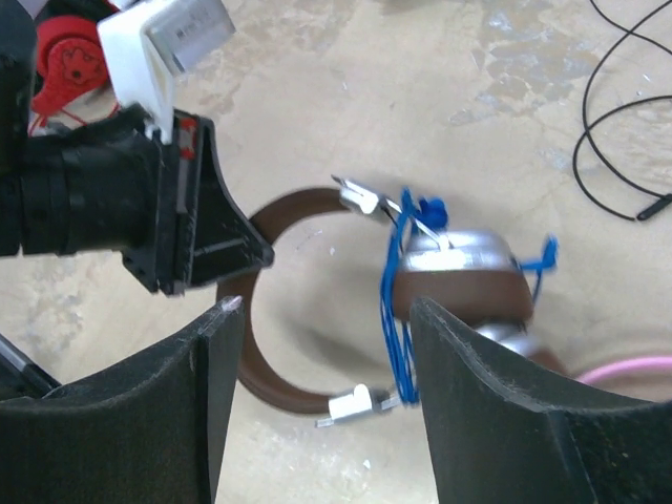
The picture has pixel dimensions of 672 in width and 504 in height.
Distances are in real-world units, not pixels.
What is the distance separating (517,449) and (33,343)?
0.557 m

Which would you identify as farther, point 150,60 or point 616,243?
point 616,243

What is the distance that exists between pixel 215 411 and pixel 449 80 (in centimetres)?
34.9

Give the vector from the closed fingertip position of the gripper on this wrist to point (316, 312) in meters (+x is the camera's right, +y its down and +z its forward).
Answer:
(-0.013, 0.032, 0.223)

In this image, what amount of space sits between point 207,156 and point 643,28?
326mm

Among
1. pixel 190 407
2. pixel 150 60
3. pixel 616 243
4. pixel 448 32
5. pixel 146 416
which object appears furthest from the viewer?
pixel 448 32

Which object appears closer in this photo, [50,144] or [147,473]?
[147,473]

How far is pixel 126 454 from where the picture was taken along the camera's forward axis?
2.53 inches

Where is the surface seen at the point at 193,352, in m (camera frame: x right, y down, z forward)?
(-0.031, 0.022, 0.098)

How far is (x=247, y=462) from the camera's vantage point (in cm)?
36.1

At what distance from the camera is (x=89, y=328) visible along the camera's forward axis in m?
0.461

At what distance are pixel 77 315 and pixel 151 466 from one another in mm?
469

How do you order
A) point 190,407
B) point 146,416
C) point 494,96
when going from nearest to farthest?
point 146,416 → point 190,407 → point 494,96

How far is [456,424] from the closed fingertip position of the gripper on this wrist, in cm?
6.3

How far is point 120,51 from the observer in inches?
8.37

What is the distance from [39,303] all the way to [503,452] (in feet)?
1.829

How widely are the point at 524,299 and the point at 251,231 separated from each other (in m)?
0.173

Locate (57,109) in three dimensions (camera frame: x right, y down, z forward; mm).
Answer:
(-333, -170, 537)

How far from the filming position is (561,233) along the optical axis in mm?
319

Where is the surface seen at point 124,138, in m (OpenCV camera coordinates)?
(-0.106, -0.057, 0.226)

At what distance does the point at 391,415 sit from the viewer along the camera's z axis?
33.0 centimetres

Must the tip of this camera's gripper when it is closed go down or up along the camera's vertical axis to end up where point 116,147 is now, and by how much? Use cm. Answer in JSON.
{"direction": "up", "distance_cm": 6.9}

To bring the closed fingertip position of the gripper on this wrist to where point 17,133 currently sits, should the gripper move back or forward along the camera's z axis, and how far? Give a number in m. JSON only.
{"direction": "forward", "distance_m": 0.024}

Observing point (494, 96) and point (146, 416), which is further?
point (494, 96)

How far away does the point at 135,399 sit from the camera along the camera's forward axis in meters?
0.069

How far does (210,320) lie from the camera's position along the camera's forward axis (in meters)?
0.118

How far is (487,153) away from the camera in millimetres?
354
